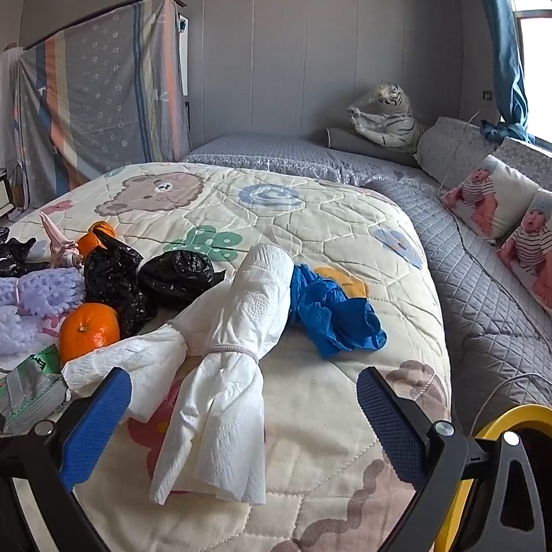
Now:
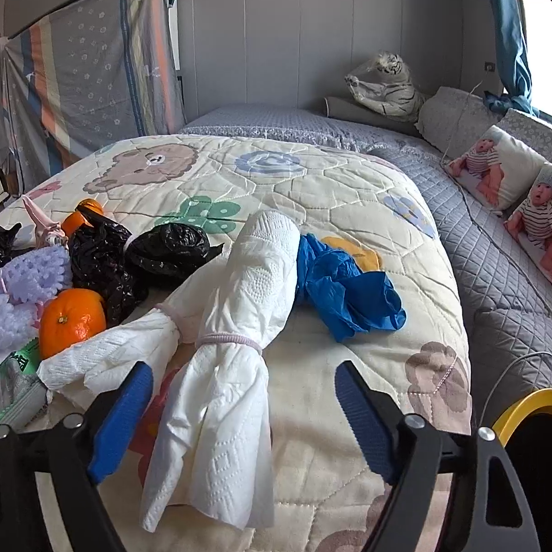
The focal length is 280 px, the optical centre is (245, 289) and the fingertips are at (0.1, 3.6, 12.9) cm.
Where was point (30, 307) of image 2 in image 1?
[36, 320]
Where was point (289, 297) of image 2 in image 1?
[282, 318]
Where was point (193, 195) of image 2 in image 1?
[199, 224]
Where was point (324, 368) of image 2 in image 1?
[312, 379]
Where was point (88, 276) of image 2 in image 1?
[103, 294]
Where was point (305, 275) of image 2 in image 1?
[297, 300]
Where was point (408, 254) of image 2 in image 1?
[393, 283]
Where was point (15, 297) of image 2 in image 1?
[26, 307]
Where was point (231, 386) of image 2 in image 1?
[233, 384]
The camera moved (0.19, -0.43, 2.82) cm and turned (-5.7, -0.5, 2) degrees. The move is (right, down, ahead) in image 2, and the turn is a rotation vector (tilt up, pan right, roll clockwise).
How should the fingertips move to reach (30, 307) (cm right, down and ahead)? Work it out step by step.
In image 1: (36, 320)
Lens distortion: too large to triangulate
Depth by eye ~ 17.1 cm
Right of the camera ~ -16.8 cm
Down from the camera ~ 1.4 cm
Offset = (right, down, depth) - fingertips = (-16.8, 1.4, 17.1) - (0.1, 3.6, 12.9) = (-16.9, -2.2, 4.2) cm
Between the fingers? no
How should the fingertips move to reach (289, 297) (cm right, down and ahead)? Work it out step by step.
In image 1: (282, 318)
Lens distortion: small
Without the rotation = (282, 318) rotated by (5.7, 0.5, -2) degrees = (285, 289)
Disparity in y = 289 - 297 = -8 px, too small to triangulate
Depth by eye ~ 14.9 cm
Right of the camera = (x - centre x) * depth / focal length = (289 - 245) * 14.9 / 280 = 2.3 cm
Down from the camera = (y - centre y) * depth / focal length = (297 - 289) * 14.9 / 280 = 0.4 cm
Offset = (right, down, depth) - fingertips = (2.3, 0.4, 14.9) - (0.1, 3.6, 12.9) = (2.2, -3.2, 2.0) cm
Between the fingers? no
